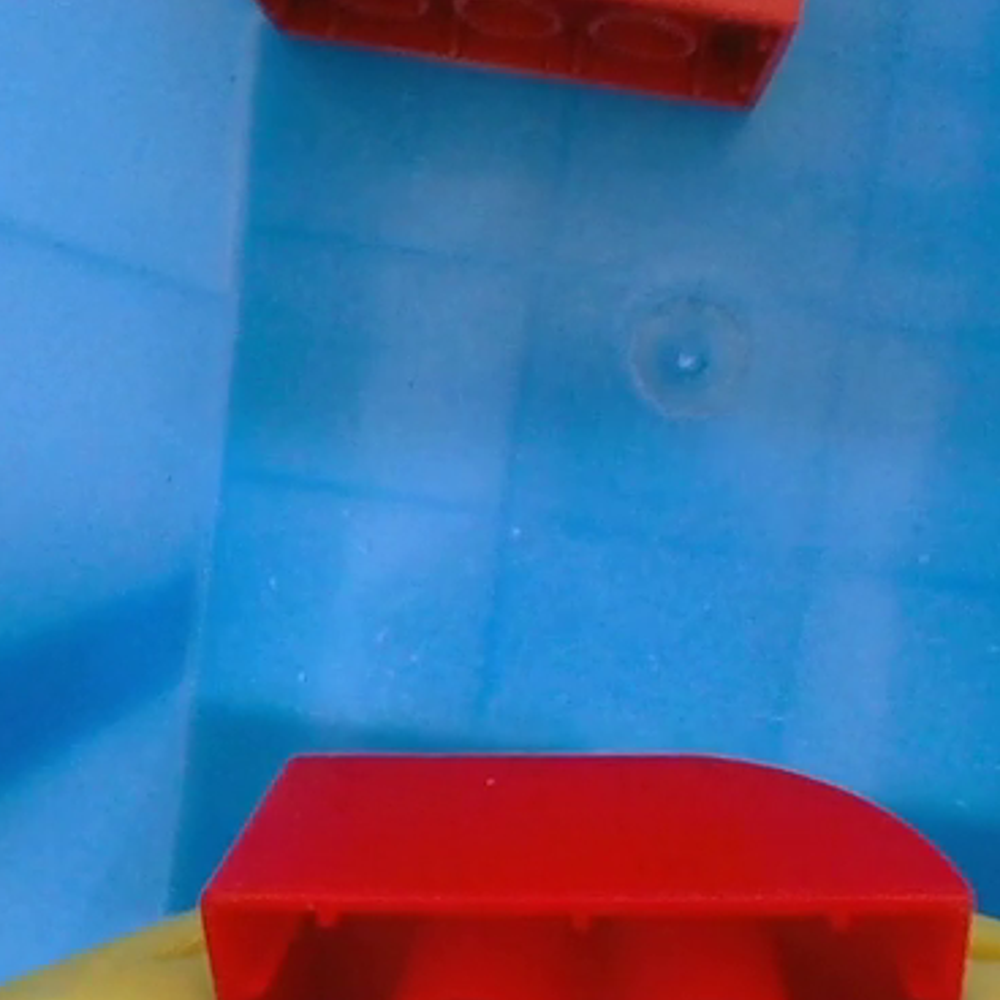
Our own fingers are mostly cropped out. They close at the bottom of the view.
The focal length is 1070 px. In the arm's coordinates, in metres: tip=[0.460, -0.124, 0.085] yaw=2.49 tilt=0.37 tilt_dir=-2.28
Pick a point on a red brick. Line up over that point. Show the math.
Red brick: at (588, 987)
Where the gripper would land: (585, 958)
Gap right in the image ≈ -0.001 m
Gap up in the image ≈ 0.011 m (as if seen from straight overhead; perspective puts the point's pixel below the landing spot)
Image right, in the arm's axes = (cos(yaw), sin(yaw)) = (cos(2.49), sin(2.49)) = (-0.795, 0.606)
Image up, in the arm's axes = (-sin(yaw), cos(yaw)) = (-0.606, -0.795)
Move = gap right × image right + gap up × image up = -0.001 × (-0.795, 0.606) + 0.011 × (-0.606, -0.795) = (-0.006, -0.009) m
New position = tip + move = (0.460, -0.124) + (-0.006, -0.009) = (0.454, -0.133) m
Distance to move = √((-0.006)² + (-0.009)²) = 0.011 m
Already lined up (within 0.02 m)? 0.011 < 0.02, so yes
